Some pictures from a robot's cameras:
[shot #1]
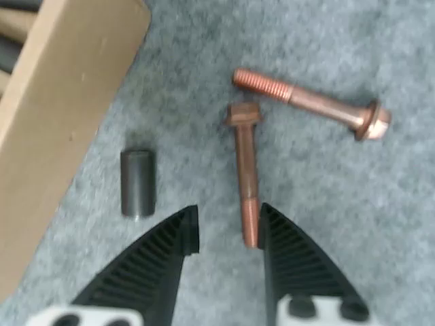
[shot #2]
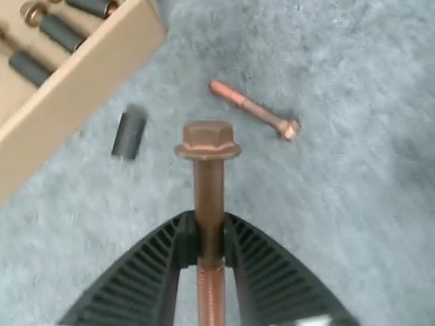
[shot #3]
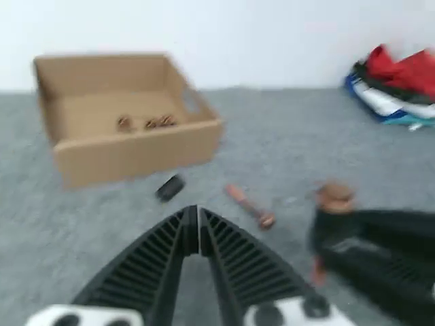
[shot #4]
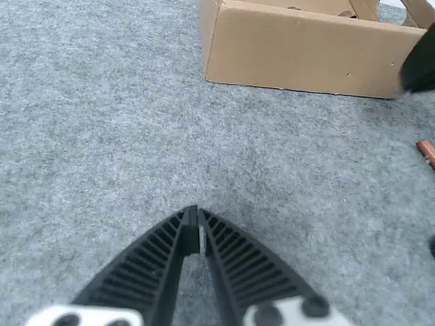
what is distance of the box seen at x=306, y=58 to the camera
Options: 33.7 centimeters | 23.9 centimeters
23.9 centimeters
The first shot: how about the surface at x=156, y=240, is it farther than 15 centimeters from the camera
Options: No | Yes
No
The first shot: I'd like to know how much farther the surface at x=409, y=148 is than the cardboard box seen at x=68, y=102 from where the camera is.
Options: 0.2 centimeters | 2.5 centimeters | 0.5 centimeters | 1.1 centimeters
2.5 centimeters
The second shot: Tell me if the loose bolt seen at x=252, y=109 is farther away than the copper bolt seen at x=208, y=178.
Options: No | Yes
Yes
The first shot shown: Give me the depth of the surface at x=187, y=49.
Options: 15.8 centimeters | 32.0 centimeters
15.8 centimeters
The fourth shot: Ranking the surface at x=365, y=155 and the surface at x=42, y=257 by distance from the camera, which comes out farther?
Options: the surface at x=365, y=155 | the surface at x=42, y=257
the surface at x=365, y=155
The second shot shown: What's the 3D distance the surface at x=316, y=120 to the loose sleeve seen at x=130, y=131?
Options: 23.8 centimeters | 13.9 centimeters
13.9 centimeters
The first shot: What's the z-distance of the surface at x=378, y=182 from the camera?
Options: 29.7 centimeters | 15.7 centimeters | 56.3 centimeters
15.7 centimeters
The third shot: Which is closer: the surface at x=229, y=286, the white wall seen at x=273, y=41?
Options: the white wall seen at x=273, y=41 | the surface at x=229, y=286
the surface at x=229, y=286
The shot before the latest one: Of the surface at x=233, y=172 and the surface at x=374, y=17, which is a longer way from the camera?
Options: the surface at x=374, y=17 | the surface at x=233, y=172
the surface at x=374, y=17
